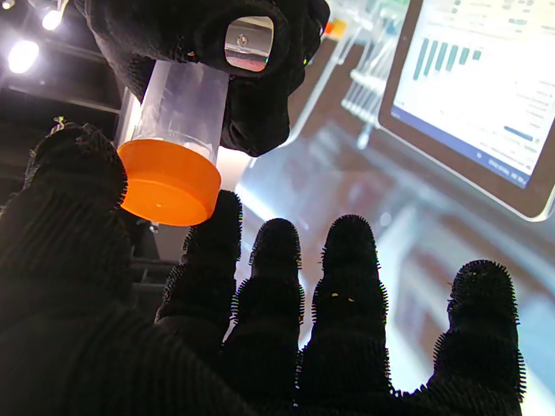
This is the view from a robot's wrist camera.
<question>Let me know the depth of the surface at (80, 36).
a) 1.5 meters
b) 4.2 meters
c) 2.5 meters</question>
<answer>b)</answer>
<question>Does the cap located at (169, 182) fall at a range of less than 0.2 meters from the camera?
a) No
b) Yes</question>
<answer>b)</answer>
<question>Depth reading at the surface at (15, 142)?
a) 2.2 meters
b) 4.0 meters</question>
<answer>b)</answer>
